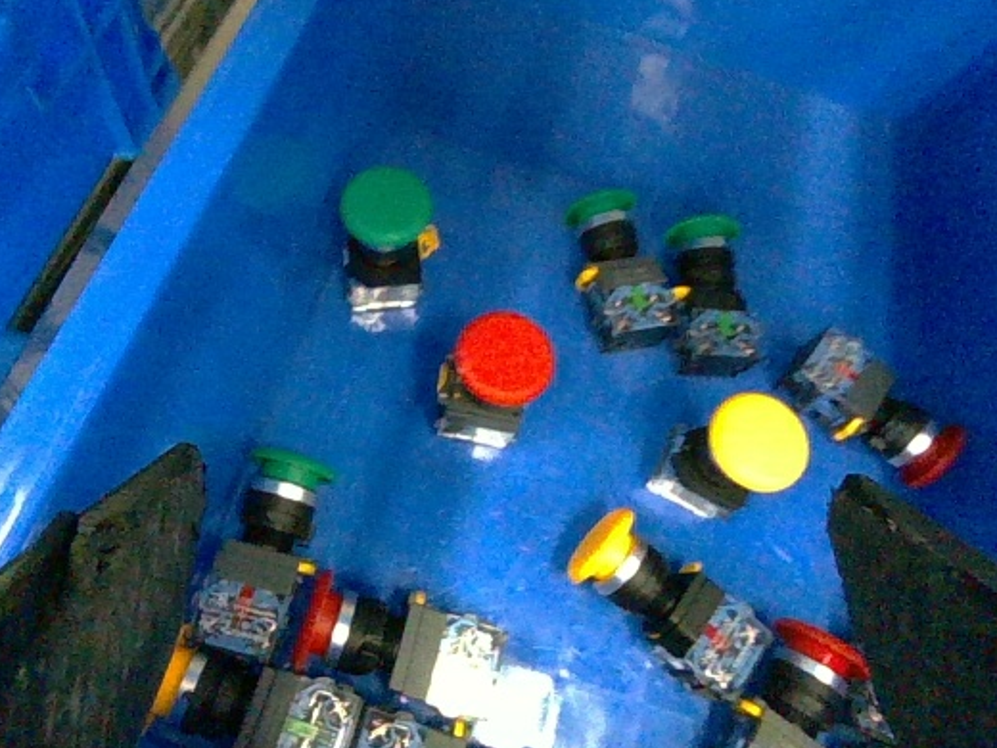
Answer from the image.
Do you think the yellow cap at column 760, row 444 or the blue box at column 721, row 18 is closer to the camera?
Answer: The yellow cap
Please give distance of the yellow cap at column 760, row 444 from the blue box at column 721, row 18.
Answer: About 280 mm
Teleop here, how wide is the yellow cap at column 760, row 444 so I can set the jaws?
Answer: About 38 mm
